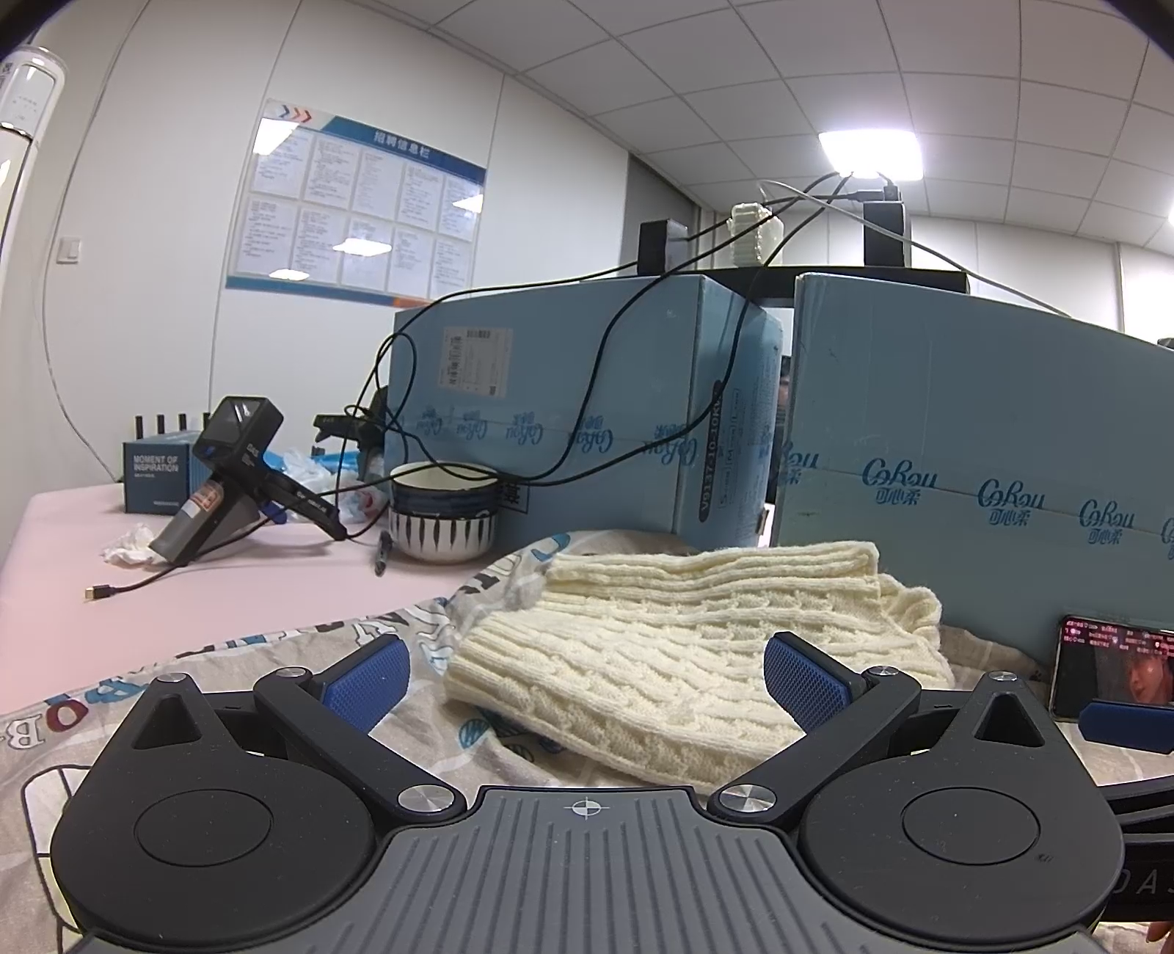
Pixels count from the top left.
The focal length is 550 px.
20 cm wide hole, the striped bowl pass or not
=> yes
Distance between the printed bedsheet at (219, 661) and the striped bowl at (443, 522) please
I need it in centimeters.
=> ~27.2 cm
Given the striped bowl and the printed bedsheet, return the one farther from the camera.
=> Looks like the striped bowl.
